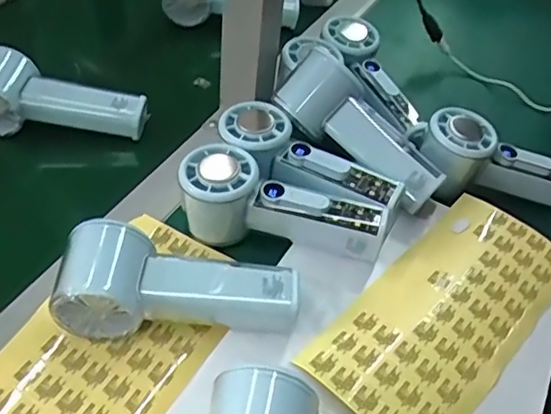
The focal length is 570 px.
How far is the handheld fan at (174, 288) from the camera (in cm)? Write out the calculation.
Edges: (60, 264), (292, 328)
Real span: about 15.6 cm
Span in pixels = sqrt((292 - 60)^2 + (328 - 264)^2) = 241 px
Depth = focal length * real span / span in pixels = 570 * 15.6 / 241 = 36.9 cm
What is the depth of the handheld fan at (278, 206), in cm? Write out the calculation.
Edges: (178, 175), (376, 257)
Real span: about 16.1 cm
Span in pixels = sqrt((376 - 178)^2 + (257 - 175)^2) = 214 px
Depth = focal length * real span / span in pixels = 570 * 16.1 / 214 = 42.9 cm
